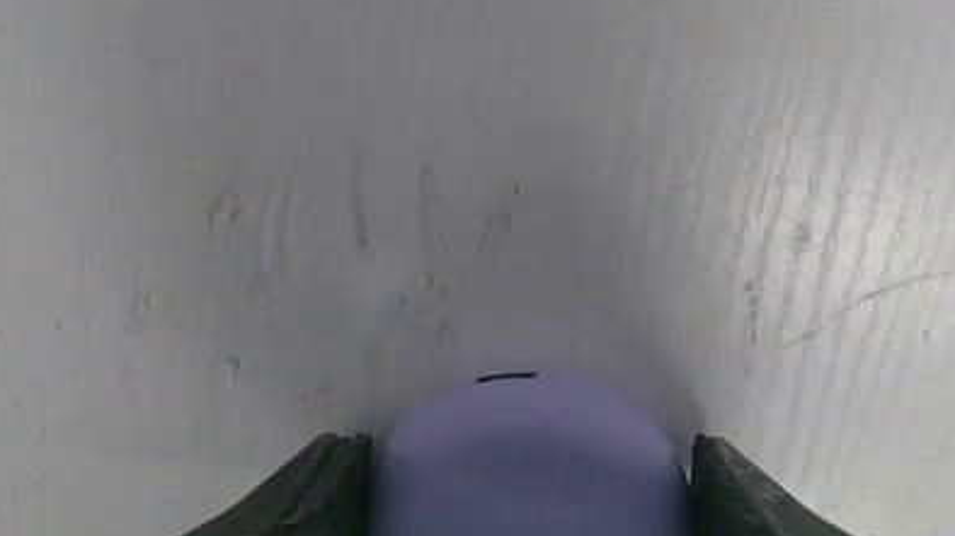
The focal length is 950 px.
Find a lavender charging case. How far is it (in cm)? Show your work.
Position in the image: (527, 525)
Edges: (372, 523), (687, 523)
Size in the image = 687 - 372 = 315 px
Real size ~ 4.5 cm
Distance from the camera = focal length * real size / size in the image = 950 * 4.5 / 315 = 13.6 cm
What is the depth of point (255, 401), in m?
0.148
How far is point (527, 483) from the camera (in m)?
0.132
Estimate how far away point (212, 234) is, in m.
0.138
